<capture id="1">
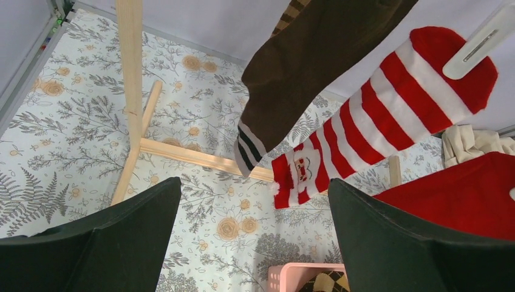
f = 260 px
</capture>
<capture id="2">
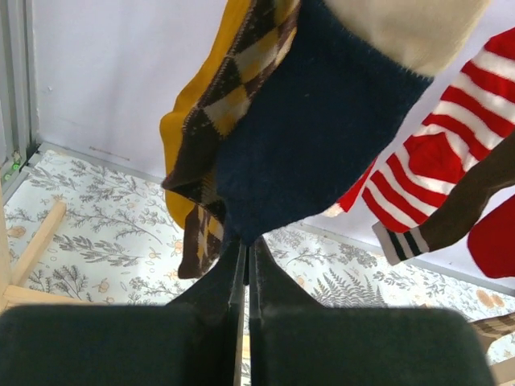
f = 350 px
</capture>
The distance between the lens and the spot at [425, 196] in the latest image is 0.356 m.
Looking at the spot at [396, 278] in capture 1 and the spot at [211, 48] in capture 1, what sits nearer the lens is the spot at [396, 278] in capture 1.
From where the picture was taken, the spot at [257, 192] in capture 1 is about 0.517 m away.
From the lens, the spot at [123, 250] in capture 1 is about 0.086 m away.
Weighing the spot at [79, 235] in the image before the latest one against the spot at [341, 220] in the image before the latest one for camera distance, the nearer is the spot at [79, 235] in the image before the latest one.
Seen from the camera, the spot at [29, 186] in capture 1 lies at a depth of 0.387 m.
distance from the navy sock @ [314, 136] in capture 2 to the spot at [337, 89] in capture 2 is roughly 0.016 m
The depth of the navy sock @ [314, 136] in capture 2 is 0.111 m.
